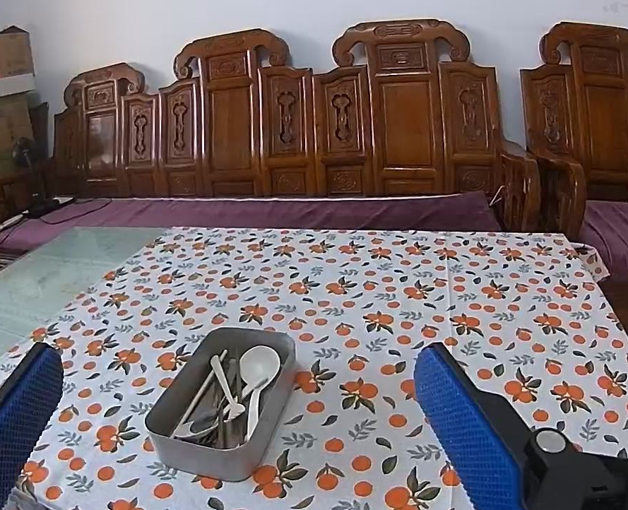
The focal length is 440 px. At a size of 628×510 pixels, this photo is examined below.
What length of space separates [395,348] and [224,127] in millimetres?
1391

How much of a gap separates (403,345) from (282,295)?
25.2 cm

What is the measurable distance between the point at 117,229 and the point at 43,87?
1.519 meters

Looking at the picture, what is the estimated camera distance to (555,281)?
72.6cm

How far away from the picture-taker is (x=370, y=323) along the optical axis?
2.199 feet

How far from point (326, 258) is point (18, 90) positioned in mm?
1981

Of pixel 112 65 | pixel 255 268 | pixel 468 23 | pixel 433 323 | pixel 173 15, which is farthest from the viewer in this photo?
pixel 112 65

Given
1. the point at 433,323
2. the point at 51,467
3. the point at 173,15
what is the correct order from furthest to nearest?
1. the point at 173,15
2. the point at 433,323
3. the point at 51,467

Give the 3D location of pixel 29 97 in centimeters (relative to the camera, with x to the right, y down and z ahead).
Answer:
(-158.2, -89.2, 195.5)

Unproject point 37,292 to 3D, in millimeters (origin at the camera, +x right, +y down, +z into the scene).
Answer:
(-604, 92, 822)

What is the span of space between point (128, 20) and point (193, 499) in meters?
2.052

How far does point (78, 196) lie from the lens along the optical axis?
2004 mm

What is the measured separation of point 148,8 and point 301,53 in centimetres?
77.6

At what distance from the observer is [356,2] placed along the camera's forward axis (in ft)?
4.881

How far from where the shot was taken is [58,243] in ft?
3.609

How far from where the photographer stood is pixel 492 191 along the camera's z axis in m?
1.486

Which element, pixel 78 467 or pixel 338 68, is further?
pixel 338 68

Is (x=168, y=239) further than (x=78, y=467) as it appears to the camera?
Yes

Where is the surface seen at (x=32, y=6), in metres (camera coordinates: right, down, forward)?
(-1.541, -1.416, 1.785)

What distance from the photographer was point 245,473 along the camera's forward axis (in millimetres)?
409

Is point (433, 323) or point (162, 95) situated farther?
point (162, 95)

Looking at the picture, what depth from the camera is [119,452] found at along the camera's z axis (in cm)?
43.8

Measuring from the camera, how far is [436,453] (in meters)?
0.429
